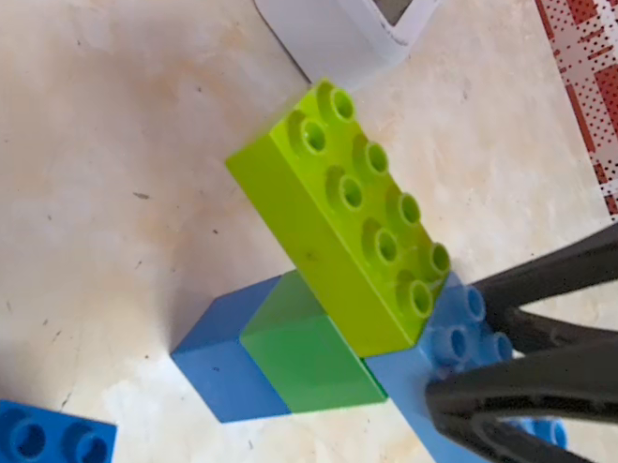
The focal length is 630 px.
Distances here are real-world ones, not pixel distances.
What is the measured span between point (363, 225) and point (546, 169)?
39.9 centimetres

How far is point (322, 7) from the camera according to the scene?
29.1 centimetres

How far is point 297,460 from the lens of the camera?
0.833 ft

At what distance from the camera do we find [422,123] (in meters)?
0.396

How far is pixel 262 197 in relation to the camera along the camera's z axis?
157mm

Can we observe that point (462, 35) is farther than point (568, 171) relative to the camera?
No

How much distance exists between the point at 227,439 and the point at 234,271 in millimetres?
61

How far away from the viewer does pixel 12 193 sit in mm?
195

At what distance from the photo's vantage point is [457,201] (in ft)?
1.322

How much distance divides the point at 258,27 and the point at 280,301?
15.7 centimetres

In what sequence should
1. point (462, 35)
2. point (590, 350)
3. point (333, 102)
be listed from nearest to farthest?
point (590, 350) → point (333, 102) → point (462, 35)

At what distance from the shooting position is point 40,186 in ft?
0.662

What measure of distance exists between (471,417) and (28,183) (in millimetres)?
148

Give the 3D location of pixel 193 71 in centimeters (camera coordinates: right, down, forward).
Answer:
(-5.0, -6.4, 26.5)

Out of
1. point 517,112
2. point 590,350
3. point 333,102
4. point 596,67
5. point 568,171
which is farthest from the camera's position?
point 596,67

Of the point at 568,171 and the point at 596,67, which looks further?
the point at 596,67

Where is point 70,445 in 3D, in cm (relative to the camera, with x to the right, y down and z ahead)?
(-5.7, 4.8, 14.8)

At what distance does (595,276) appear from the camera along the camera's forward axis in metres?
0.168

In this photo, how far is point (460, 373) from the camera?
0.531 feet

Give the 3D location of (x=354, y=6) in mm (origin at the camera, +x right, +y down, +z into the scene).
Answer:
(19, -96, 286)

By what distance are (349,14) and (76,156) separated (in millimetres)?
140

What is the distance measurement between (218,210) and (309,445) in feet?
0.319
